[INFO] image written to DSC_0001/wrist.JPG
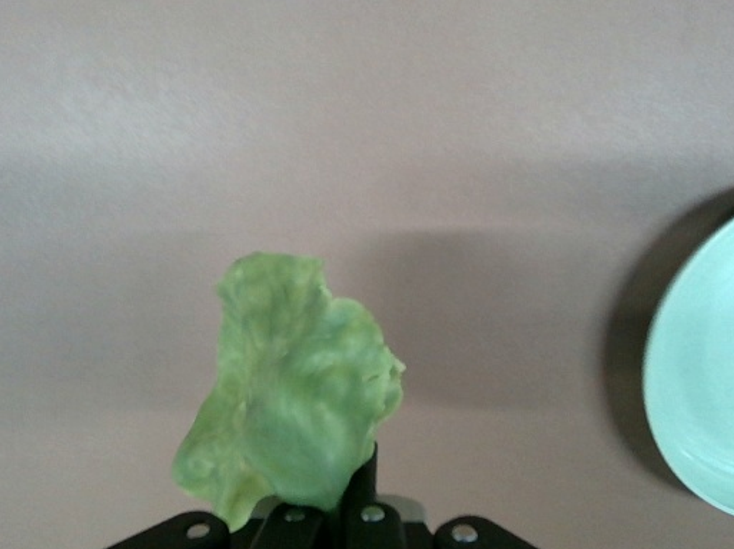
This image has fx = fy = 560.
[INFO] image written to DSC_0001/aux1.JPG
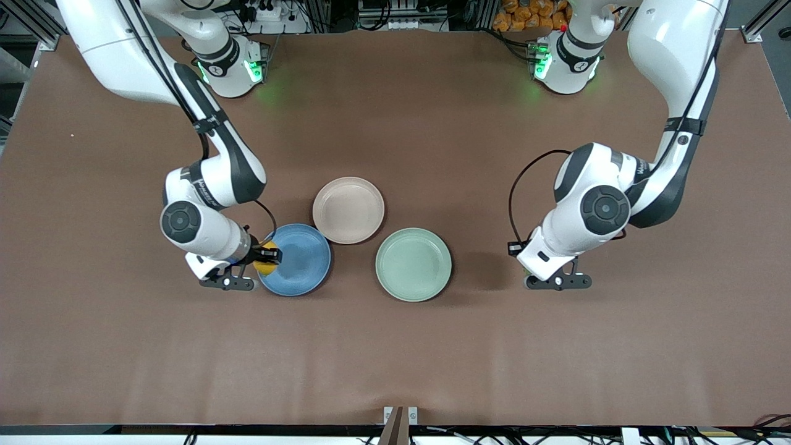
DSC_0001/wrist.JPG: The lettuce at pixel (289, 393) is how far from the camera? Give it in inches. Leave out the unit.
4.9
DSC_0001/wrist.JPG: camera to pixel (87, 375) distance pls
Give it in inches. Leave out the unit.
12.5
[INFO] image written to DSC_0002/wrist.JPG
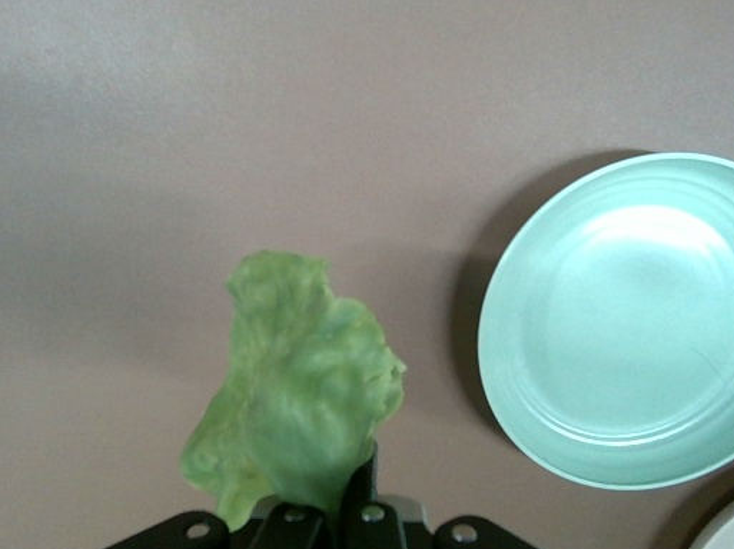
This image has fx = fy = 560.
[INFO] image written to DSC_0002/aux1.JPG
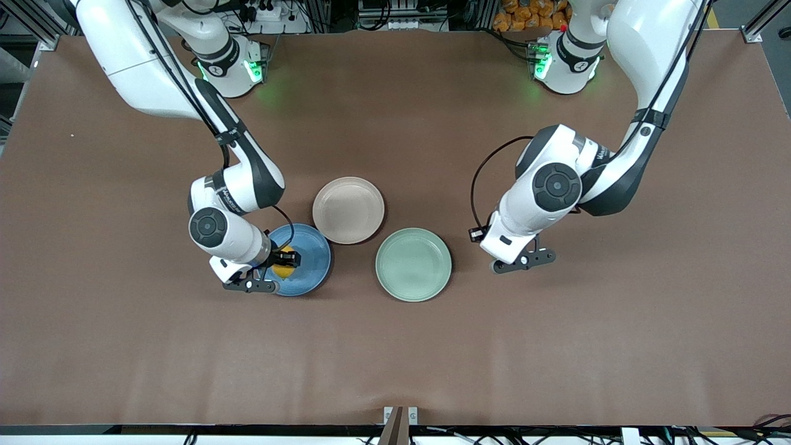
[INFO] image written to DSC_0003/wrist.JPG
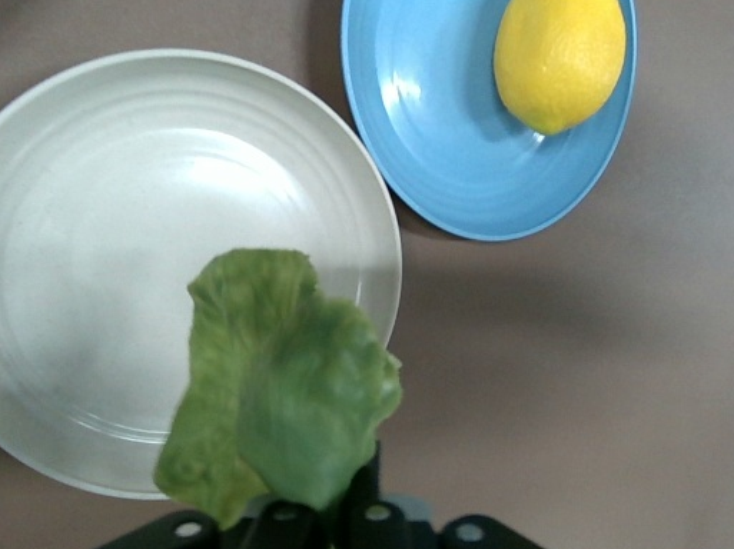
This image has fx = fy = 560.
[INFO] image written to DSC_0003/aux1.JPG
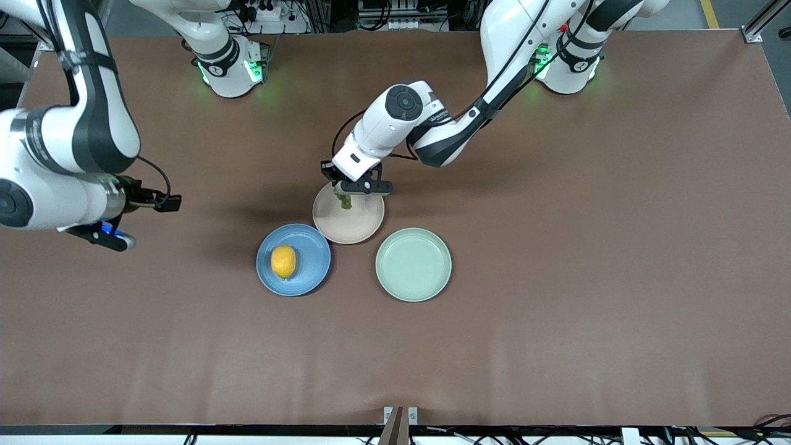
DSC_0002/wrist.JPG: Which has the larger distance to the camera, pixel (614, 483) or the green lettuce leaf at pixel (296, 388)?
pixel (614, 483)
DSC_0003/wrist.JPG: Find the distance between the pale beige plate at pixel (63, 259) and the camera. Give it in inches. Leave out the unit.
9.1
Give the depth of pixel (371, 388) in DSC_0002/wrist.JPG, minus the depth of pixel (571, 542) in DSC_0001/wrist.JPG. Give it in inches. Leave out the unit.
-8.2
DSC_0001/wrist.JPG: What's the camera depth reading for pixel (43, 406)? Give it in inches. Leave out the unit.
12.7
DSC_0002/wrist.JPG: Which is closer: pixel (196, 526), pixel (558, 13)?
pixel (196, 526)
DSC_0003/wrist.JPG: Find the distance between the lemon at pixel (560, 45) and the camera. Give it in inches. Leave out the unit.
10.4
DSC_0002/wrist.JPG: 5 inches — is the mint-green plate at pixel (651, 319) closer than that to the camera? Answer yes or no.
no
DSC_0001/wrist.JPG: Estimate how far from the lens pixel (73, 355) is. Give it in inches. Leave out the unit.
12.4
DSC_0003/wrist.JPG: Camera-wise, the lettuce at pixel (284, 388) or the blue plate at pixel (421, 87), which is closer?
lettuce
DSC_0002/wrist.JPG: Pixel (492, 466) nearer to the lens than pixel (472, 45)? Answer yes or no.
no
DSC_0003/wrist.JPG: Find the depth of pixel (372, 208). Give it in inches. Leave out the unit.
10.7
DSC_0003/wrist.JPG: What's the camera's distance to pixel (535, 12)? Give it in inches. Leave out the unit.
10.6
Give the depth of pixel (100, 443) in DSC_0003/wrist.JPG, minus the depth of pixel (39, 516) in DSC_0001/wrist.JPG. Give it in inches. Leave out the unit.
-3.6
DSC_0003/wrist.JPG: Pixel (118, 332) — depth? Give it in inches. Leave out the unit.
9.8
